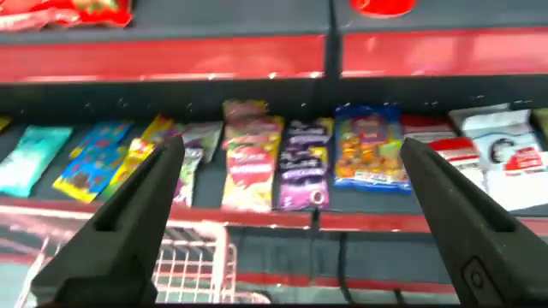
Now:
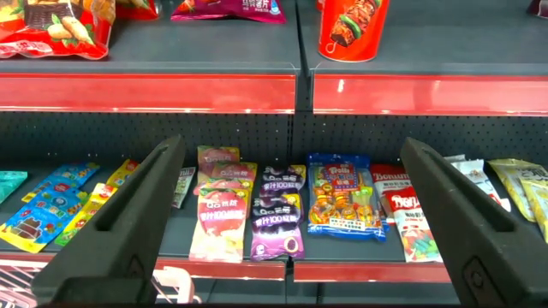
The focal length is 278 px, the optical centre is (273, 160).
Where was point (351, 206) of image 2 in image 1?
[378, 160]
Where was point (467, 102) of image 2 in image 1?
[516, 58]
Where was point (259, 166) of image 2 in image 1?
[286, 119]
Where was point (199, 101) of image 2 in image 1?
[224, 65]
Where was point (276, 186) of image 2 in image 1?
[303, 140]
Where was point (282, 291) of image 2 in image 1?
[308, 235]
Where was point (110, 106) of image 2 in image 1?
[135, 74]
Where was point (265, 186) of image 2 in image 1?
[292, 140]
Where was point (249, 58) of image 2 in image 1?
[274, 17]
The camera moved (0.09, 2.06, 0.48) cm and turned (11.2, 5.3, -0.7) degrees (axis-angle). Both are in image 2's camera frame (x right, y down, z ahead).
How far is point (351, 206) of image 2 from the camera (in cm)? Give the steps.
In image 1: (378, 160)
Lens distortion: small
Without the rotation = (378, 160) rotated by (-11.2, -5.3, 0.7) degrees = (351, 215)
Disparity in y = 215 - 206 = 9 px, too small to triangulate
Depth by eye ≈ 61.6 cm
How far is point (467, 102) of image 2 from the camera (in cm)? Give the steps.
In image 1: (516, 58)
Lens distortion: small
Without the rotation = (516, 58) rotated by (-11.2, -5.3, 0.7) degrees = (465, 123)
Disparity in y = 123 - 102 = 21 px
Pixels from centre = 123 - 160 = -37 px
Depth = (focal length × move down - pixels from centre × move ahead) / disparity = (278 × 2.06 - (-37) × 0.48) / 21 = (572.68 - (-17.76)) / 21 = 590.44 / 21 = 28.1 cm
